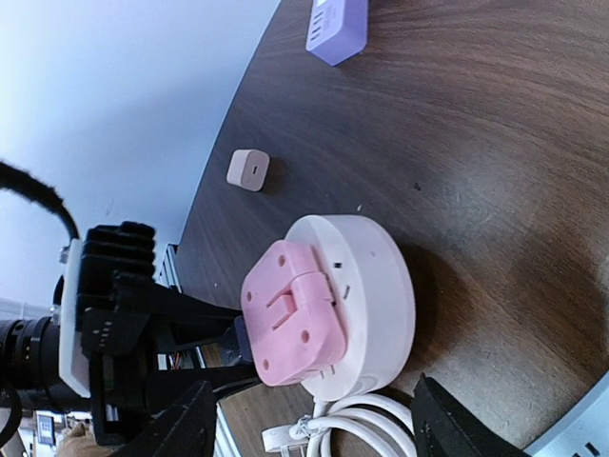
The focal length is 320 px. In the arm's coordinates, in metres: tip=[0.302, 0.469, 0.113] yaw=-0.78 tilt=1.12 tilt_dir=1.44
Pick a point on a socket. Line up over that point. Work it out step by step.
Socket: at (379, 300)
Spot straight below the gripper: (454, 371)
Error right in the image: about -0.003 m
Error up in the image: about 0.036 m
Image right, in the arm's axes = (cos(yaw), sin(yaw)) = (cos(-0.78), sin(-0.78)) = (0.711, -0.703)
Image up, in the arm's axes = (-sin(yaw), cos(yaw)) = (0.703, 0.711)
Move = error right * image right + error up * image up = -0.003 * (0.711, -0.703) + 0.036 * (0.703, 0.711) = (0.023, 0.028) m
New position = tip + move = (0.302, 0.469) + (0.023, 0.028) = (0.325, 0.497) m
Distance to move = sqrt(0.023^2 + 0.028^2) = 0.036 m
Lined up already (within 0.02 m)? 0.036 >= 0.02, so no
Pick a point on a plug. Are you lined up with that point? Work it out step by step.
Plug: at (239, 335)
Spot straight below the gripper: (454, 371)
Error right in the image: about -0.083 m
Error up in the image: about 0.024 m
Image right, in the arm's axes = (cos(yaw), sin(yaw)) = (cos(-0.78), sin(-0.78)) = (0.711, -0.703)
Image up, in the arm's axes = (-sin(yaw), cos(yaw)) = (0.703, 0.711)
Move = error right * image right + error up * image up = -0.083 * (0.711, -0.703) + 0.024 * (0.703, 0.711) = (-0.042, 0.075) m
New position = tip + move = (0.302, 0.469) + (-0.042, 0.075) = (0.260, 0.544) m
Distance to move = sqrt((-0.042)^2 + 0.075^2) = 0.086 m
Lined up (within 0.02 m)? 0.086 >= 0.02, so no
